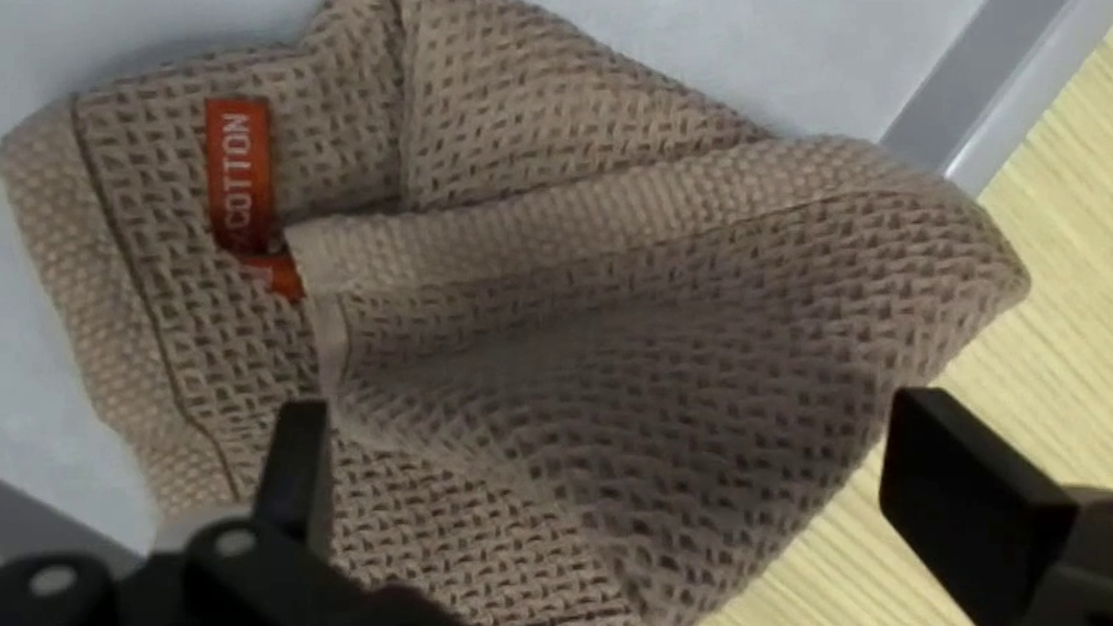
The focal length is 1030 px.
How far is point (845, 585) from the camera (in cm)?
27.6
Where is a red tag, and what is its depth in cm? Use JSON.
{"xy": [239, 154], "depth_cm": 19.8}
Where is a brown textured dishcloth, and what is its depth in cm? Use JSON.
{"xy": [634, 291], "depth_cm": 19.6}
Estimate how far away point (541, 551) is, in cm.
23.0
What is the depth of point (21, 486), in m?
0.244
